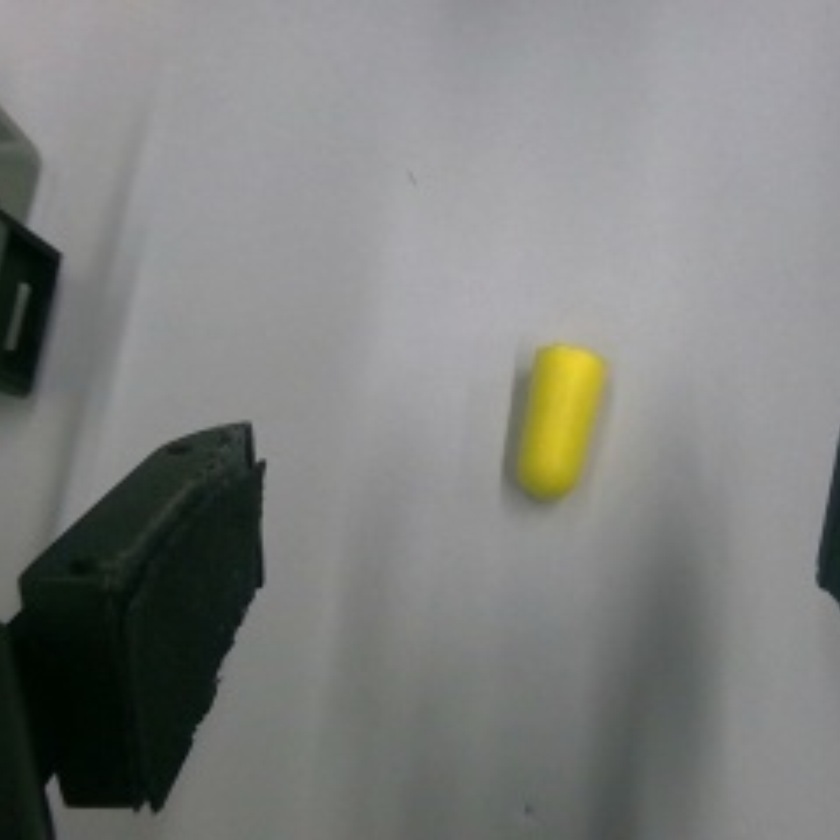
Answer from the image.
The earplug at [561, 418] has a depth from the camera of 12.5 centimetres.
